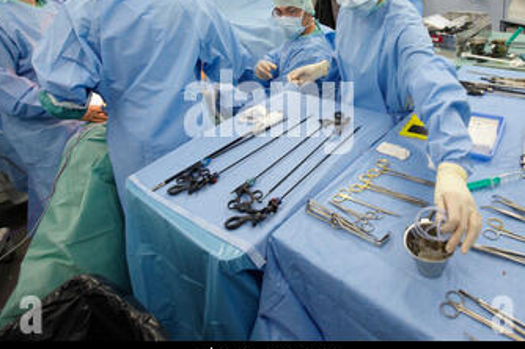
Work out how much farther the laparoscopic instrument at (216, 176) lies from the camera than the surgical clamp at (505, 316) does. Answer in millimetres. 418 millimeters behind.
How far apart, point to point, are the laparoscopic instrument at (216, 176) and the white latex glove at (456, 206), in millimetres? About 588 millimeters, straight-line.
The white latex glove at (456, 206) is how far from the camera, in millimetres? I'd estimate 840 millimeters.
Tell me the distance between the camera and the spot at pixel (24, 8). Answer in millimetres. Around 1760 millimeters.
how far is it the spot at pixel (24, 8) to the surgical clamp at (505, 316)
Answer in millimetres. Best guess: 1848 millimeters.
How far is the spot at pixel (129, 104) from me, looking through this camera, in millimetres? Its depth is about 1377 millimeters.
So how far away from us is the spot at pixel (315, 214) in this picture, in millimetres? Somewhere near 1015 millimeters.
